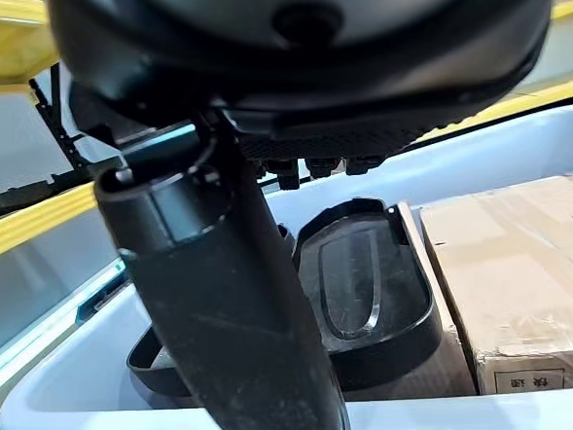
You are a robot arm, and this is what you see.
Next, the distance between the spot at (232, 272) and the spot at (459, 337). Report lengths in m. It comes to 0.240 metres.
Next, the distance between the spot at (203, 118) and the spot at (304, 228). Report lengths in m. It comes to 0.365 metres.
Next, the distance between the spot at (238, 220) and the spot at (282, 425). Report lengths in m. It comes to 0.063 metres.
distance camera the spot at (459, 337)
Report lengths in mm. It's 232 millimetres away.
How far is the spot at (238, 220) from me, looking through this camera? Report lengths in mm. I'd say 69 millimetres.
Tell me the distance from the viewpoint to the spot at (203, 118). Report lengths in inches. About 2.4 inches.
